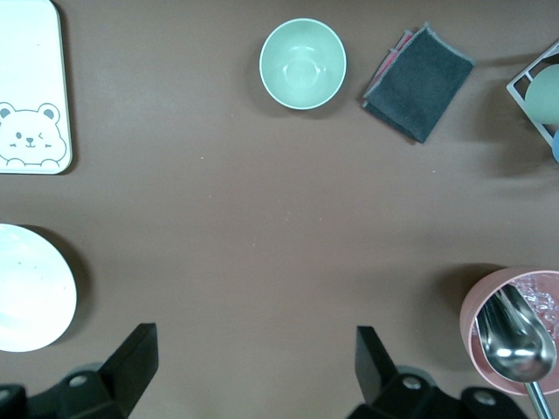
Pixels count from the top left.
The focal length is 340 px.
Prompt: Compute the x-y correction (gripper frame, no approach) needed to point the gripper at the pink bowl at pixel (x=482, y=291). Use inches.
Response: Shift 12.0 inches to the right and 3.7 inches down.

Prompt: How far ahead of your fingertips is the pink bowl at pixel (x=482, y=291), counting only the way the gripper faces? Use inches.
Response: 12.3 inches.

